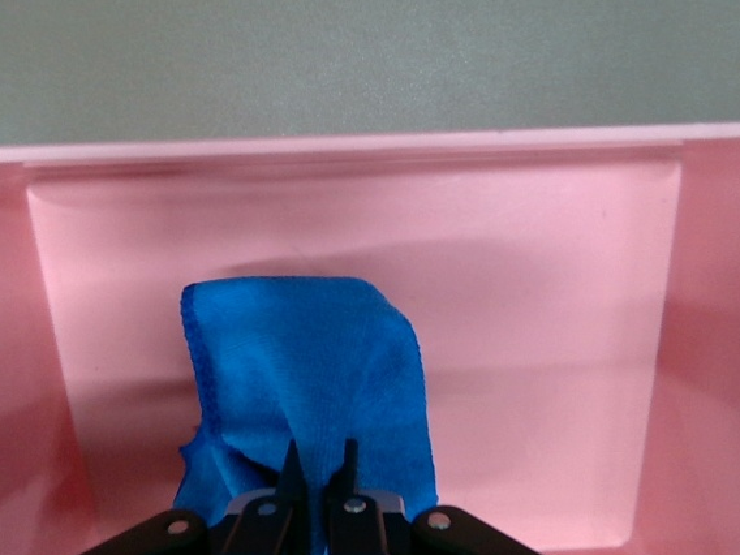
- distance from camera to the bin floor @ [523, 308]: 25.4 cm
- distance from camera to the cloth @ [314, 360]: 16.2 cm
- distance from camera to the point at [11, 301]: 21.3 cm
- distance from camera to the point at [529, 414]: 27.0 cm
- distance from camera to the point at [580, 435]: 27.5 cm
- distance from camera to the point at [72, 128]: 22.0 cm
